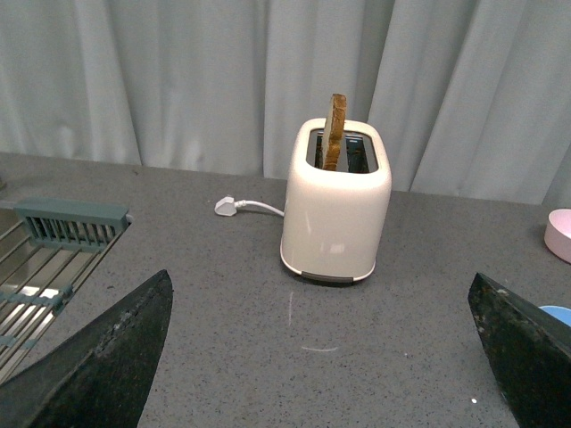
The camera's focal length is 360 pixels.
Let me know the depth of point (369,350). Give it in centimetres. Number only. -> 40.9
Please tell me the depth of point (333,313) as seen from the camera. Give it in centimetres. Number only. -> 45.2
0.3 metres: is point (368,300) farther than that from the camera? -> yep
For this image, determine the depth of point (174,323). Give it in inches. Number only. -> 16.7
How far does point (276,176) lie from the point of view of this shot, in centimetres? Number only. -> 74.2
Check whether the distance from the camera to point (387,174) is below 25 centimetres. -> nope
